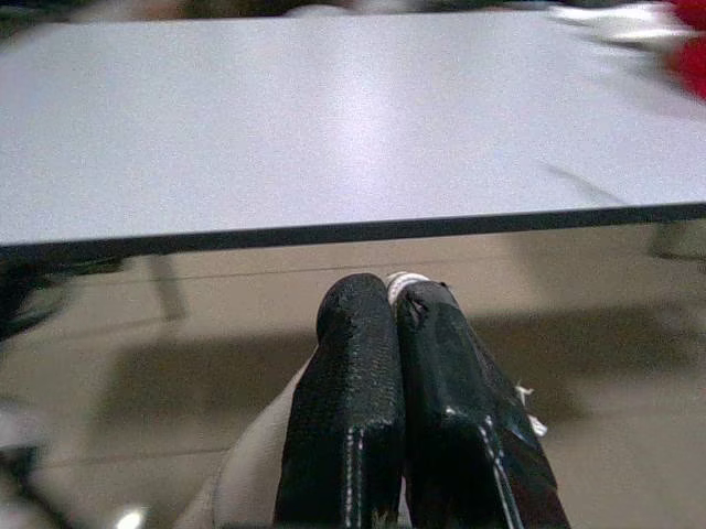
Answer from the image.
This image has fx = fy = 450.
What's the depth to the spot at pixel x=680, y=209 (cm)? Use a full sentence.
The spot at pixel x=680, y=209 sits 30.2cm from the camera.
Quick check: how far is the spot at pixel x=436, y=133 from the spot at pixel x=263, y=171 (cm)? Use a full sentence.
The spot at pixel x=436, y=133 and the spot at pixel x=263, y=171 are 14.9cm apart.
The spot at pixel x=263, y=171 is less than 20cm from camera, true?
no
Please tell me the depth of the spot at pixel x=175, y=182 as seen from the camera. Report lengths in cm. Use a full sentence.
The estimated depth of the spot at pixel x=175, y=182 from the camera is 29.8cm.
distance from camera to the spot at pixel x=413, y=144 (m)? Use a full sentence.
The distance between the lens and the spot at pixel x=413, y=144 is 0.350m.
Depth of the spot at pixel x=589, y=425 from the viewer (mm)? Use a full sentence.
The distance between the lens and the spot at pixel x=589, y=425 is 894mm.
